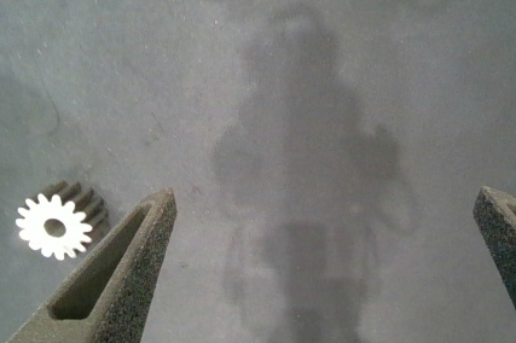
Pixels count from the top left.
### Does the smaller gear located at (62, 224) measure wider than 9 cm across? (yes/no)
No

